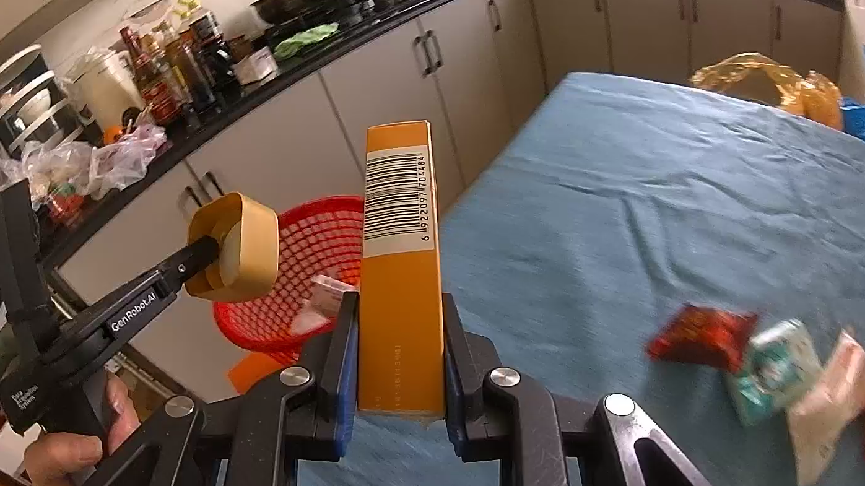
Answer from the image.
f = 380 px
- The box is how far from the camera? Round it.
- 0.11 m.
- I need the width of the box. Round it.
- It measures about 0.02 m.
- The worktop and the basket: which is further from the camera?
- The basket is the farther one.
